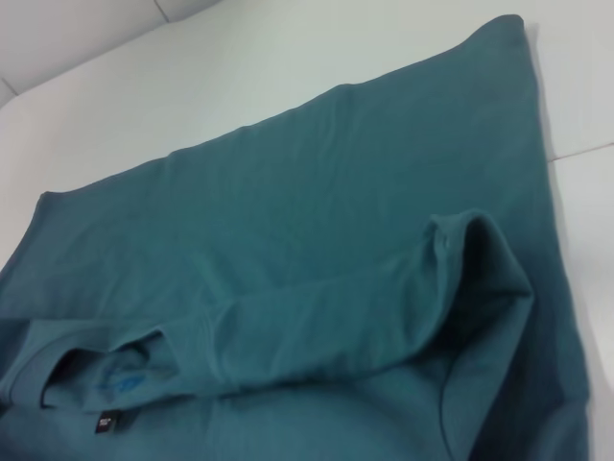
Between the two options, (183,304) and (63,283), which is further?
(63,283)

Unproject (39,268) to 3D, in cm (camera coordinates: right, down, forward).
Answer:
(-26.2, 3.4, 56.3)

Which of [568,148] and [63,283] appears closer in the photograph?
[568,148]

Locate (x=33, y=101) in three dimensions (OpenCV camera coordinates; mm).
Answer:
(-479, -226, 1006)

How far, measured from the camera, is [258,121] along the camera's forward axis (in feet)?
1.85

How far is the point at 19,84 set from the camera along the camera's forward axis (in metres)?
1.08

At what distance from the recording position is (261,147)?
52.2cm

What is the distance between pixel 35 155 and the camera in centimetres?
80.9

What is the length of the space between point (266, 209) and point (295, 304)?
0.386ft

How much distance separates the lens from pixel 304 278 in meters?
0.37

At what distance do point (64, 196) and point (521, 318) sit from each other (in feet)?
1.78

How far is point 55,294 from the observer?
51.3cm

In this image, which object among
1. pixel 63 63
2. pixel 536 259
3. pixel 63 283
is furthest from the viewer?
pixel 63 63

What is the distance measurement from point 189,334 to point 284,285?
7.2 centimetres

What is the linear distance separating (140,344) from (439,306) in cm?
21.9

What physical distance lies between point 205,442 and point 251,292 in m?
0.10

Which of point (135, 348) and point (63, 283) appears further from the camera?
point (63, 283)

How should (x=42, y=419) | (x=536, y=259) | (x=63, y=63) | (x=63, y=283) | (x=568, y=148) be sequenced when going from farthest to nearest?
(x=63, y=63)
(x=63, y=283)
(x=42, y=419)
(x=568, y=148)
(x=536, y=259)

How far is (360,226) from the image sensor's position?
0.38 metres

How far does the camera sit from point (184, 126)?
63.8cm

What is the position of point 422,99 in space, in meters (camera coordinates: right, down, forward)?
(0.085, -0.104, 0.453)

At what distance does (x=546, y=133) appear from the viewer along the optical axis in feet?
1.19

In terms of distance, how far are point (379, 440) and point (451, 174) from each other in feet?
0.60
